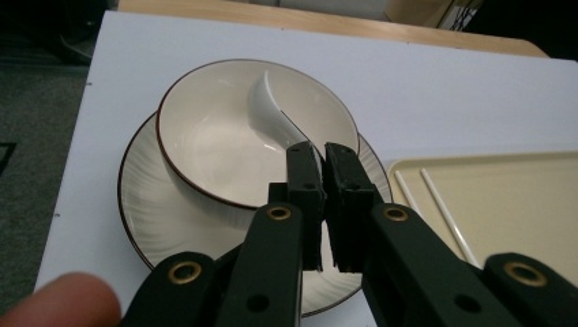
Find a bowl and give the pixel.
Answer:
[206, 143]

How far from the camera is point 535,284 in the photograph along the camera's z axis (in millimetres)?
54

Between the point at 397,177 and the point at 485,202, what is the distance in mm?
93

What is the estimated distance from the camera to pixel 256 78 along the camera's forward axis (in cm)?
20.8

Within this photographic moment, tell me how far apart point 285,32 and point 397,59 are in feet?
0.517

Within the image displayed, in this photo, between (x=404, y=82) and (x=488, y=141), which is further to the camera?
(x=404, y=82)

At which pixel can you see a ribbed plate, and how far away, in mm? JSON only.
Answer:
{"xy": [154, 205], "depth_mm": 186}

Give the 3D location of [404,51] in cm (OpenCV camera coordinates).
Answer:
(16.6, -16.2, 42.5)

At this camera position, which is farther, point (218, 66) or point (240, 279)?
point (218, 66)

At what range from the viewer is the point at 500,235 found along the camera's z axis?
10.06 inches

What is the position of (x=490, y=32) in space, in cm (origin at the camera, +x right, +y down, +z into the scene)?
(92.4, -60.7, 135.0)

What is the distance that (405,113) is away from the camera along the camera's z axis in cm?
33.4

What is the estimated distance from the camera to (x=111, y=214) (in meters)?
0.191

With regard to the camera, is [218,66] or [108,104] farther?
[108,104]

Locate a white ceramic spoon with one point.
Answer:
(273,119)

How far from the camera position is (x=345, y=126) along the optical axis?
192mm

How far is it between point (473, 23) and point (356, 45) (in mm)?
1430

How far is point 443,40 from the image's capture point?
0.533 m

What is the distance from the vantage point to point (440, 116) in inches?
13.65

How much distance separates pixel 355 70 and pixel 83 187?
30.4cm
